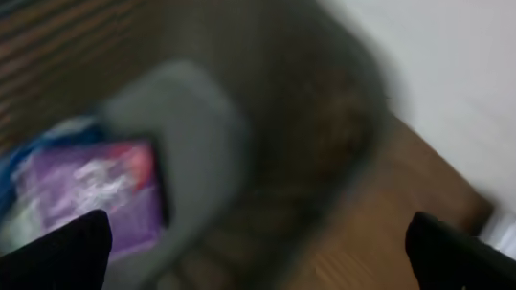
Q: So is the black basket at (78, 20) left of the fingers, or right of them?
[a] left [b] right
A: [a] left
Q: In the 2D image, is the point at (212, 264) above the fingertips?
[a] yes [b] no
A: [b] no
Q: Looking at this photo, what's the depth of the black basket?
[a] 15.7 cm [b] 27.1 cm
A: [b] 27.1 cm
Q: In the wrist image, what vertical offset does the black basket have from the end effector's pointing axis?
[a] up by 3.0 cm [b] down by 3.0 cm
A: [a] up by 3.0 cm
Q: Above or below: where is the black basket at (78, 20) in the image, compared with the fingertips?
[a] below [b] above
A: [b] above
